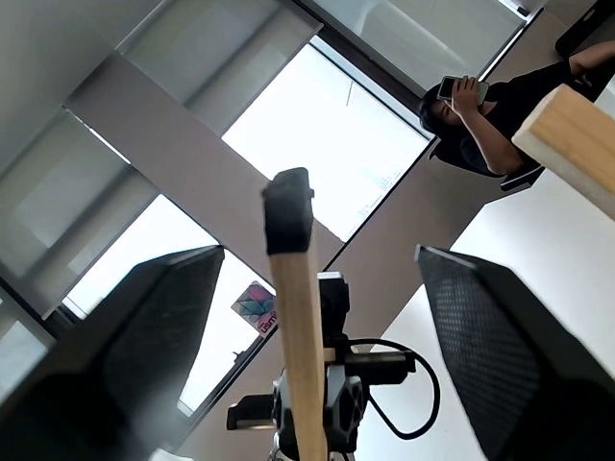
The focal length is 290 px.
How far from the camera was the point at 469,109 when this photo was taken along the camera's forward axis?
1.021 metres

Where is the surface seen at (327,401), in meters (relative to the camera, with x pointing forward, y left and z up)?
(0.142, -0.008, -0.077)

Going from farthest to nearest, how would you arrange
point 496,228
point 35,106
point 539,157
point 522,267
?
point 35,106, point 496,228, point 522,267, point 539,157

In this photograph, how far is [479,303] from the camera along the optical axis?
68 mm

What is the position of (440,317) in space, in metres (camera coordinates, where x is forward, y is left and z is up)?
(0.087, -0.038, -0.022)

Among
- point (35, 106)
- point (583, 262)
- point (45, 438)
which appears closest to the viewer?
point (45, 438)

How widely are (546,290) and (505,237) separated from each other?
23.7 cm

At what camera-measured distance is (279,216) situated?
78mm

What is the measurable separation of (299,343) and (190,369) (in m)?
0.032

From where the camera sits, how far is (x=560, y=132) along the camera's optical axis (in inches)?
6.35

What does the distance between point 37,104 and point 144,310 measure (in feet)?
7.795

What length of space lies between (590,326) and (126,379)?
42.8 centimetres

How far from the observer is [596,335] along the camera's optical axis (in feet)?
0.980

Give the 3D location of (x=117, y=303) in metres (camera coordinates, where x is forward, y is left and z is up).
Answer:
(0.062, 0.041, -0.013)

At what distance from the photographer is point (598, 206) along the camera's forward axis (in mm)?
163

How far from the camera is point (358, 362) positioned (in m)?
0.209

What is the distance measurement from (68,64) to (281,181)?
231.6cm

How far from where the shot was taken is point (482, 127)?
1.017m

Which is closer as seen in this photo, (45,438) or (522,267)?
(45,438)

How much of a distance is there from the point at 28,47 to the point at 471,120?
2.103 m

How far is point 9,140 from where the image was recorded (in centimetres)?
167.4

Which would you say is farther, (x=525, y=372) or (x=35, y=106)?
(x=35, y=106)

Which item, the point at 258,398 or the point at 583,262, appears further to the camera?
the point at 583,262
